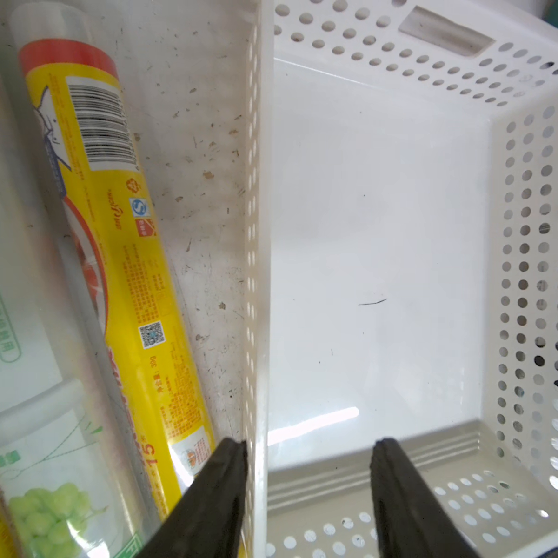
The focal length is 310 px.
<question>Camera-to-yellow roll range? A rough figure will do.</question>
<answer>Approximately 152 mm.</answer>
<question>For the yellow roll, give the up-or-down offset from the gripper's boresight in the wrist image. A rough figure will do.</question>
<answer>34 mm up.</answer>
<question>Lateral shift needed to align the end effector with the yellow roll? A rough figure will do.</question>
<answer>94 mm to the left.</answer>
